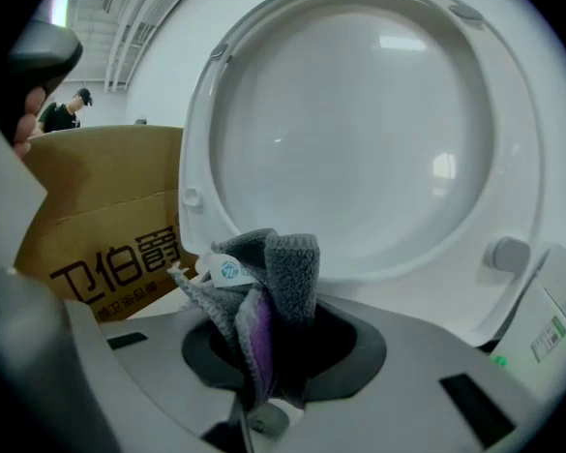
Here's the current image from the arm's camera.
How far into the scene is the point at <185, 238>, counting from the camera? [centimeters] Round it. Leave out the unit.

18

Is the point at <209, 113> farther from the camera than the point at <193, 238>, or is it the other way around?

point at <193, 238>

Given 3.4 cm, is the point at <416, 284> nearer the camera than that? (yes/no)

no

